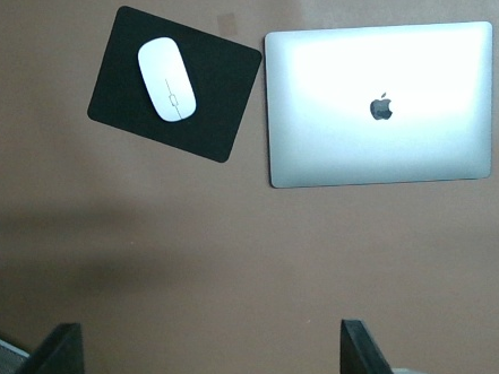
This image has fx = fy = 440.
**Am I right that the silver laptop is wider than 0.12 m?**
Yes

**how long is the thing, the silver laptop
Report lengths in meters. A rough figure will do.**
0.30 m

